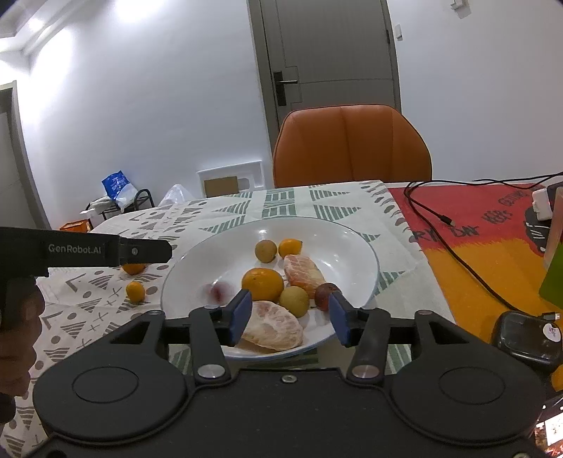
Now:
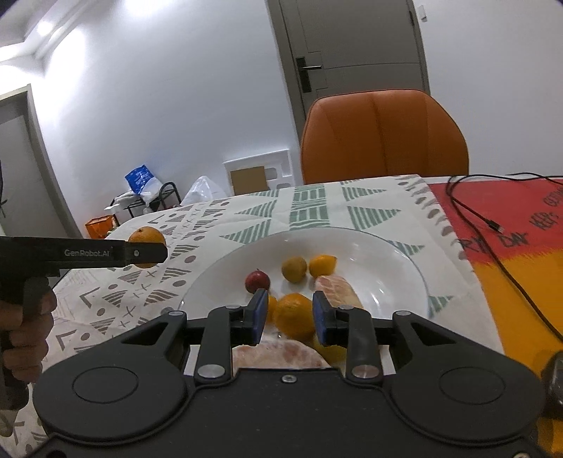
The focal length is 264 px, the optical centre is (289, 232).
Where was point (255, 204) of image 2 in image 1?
[230, 203]
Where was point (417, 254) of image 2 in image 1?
[373, 241]
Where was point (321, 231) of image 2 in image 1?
[290, 220]
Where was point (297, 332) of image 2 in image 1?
[268, 293]
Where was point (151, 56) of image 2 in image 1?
[135, 62]
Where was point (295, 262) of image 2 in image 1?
[266, 246]
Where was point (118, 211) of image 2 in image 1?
[92, 216]
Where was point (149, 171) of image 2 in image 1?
[125, 177]
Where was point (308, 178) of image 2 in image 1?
[279, 183]
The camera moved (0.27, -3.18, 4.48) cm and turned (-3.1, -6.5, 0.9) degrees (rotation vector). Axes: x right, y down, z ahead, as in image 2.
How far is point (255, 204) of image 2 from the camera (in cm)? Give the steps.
Match in image 1: (230, 203)
Lens distortion: small
Corrected for the turn = (230, 203) rotated by (3.1, 6.5, -0.9) degrees = (260, 190)
Shift in y = 190 - 204 = -14 px
Pixels from centre = 190 - 232 = -42 px
Depth = (focal length * move down - pixels from centre * move ahead) / shift = (264 * (-3.18) - (-42) * 4.48) / (-14) = (-839.52 - (-188.16)) / (-14) = -651.36 / (-14) = 46.5 cm
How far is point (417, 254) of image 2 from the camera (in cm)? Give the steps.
Match in image 1: (373, 241)
Lens distortion: too large to triangulate
Estimated depth ~ 25.8 cm
